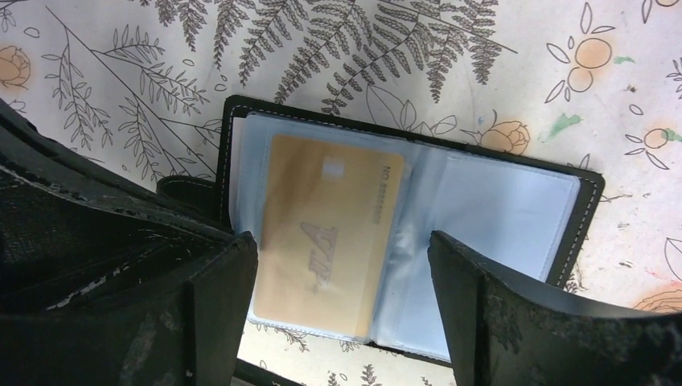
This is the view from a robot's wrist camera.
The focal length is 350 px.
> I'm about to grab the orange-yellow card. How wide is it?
around 54 millimeters
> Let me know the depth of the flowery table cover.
around 135 millimeters
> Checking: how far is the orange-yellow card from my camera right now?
around 142 millimeters
